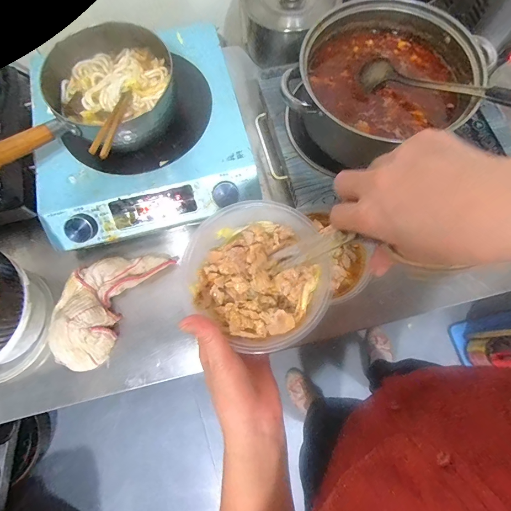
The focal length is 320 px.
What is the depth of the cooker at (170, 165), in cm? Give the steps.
Endpoints: (36, 202), (249, 140)
Actual size: about 36.2 cm
Size in pixels = sqrt((249 - 36)^2 + (202 - 140)^2) = 222 px
Depth = focal length * actual size / size in pixels = 320 * 36.2 / 222 = 52.2 cm
